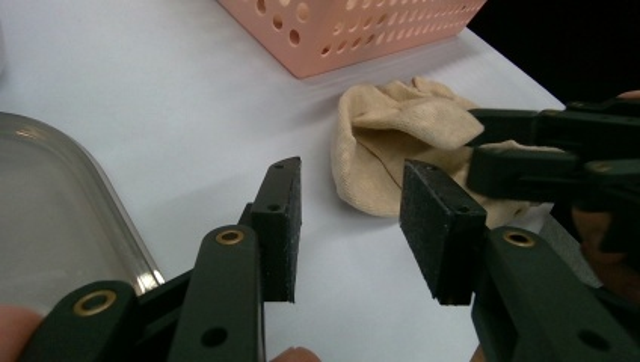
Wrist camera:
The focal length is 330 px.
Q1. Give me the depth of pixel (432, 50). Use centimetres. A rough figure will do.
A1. 32 cm

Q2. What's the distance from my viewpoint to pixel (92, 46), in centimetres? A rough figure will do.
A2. 16 cm

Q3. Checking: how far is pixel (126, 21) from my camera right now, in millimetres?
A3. 175 mm

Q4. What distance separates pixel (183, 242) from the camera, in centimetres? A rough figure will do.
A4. 12 cm

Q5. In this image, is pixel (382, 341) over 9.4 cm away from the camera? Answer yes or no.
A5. Yes

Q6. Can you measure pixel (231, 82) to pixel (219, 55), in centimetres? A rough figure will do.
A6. 2 cm

